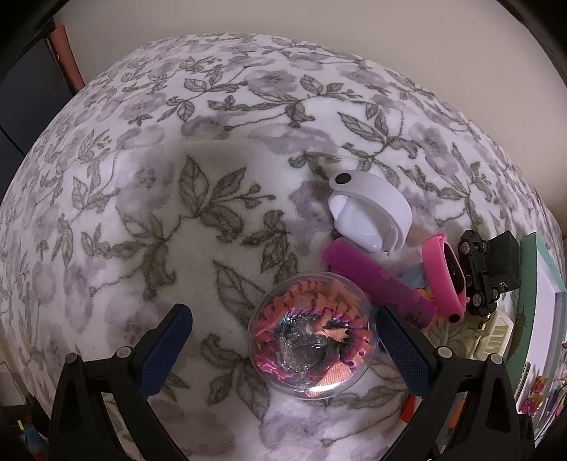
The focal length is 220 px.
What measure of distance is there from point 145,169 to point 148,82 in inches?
8.28

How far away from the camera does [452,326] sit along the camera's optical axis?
12.8cm

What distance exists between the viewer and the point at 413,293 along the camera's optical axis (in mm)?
104

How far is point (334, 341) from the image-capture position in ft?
0.325

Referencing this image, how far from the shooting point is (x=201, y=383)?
11.1 centimetres

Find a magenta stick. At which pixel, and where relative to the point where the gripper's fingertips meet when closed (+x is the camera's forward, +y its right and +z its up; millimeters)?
(376, 280), offset (-13, 55, 13)

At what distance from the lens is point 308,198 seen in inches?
6.12

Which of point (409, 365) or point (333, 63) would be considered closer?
point (409, 365)

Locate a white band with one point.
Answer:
(372, 216)

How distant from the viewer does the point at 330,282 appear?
114 mm

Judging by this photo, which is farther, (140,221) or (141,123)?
(141,123)

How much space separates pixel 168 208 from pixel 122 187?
0.202 ft

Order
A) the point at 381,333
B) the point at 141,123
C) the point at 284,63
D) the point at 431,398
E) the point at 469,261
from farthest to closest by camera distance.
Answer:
the point at 284,63 > the point at 141,123 > the point at 469,261 > the point at 381,333 > the point at 431,398

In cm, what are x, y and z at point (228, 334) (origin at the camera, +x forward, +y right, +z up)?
(12.3, -3.3, -5.6)

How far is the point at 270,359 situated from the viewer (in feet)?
0.320

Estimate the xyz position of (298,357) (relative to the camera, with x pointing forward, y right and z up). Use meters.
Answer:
(0.097, 0.008, -0.056)

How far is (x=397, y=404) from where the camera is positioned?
109mm

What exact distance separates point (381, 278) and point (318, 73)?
10.43 inches
